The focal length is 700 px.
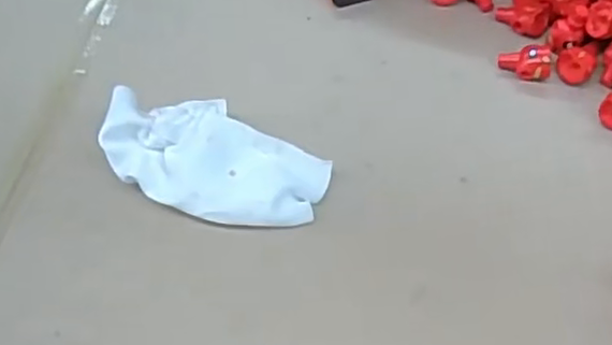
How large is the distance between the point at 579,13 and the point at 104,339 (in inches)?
10.32

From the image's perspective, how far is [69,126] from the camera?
361 millimetres

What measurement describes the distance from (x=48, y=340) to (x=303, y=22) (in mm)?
197

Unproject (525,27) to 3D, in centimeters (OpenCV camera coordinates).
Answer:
(11.0, -7.3, 34.9)

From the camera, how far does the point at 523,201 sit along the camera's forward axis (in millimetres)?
309

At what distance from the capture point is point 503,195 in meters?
0.311

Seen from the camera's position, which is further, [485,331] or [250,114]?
[250,114]

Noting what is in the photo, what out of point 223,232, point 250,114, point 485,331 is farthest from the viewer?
point 250,114

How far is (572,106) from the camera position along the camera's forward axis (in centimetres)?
33.2

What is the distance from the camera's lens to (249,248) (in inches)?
12.18

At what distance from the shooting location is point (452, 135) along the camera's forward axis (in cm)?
33.0

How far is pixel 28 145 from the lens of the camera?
1.178 feet

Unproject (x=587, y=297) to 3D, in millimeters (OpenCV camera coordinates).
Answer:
(119, 52, 283)

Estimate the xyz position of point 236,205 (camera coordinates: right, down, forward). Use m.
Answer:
(-0.029, 0.015, 0.306)

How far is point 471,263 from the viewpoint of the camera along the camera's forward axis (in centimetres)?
29.8

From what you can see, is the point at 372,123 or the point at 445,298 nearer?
the point at 445,298

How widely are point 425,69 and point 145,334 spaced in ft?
0.596

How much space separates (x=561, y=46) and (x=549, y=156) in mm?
61

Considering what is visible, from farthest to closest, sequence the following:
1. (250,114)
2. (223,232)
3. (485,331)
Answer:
1. (250,114)
2. (223,232)
3. (485,331)

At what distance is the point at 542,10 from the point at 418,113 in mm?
83

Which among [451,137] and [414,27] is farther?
[414,27]

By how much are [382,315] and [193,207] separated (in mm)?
93

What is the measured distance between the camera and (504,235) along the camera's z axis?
0.302 meters
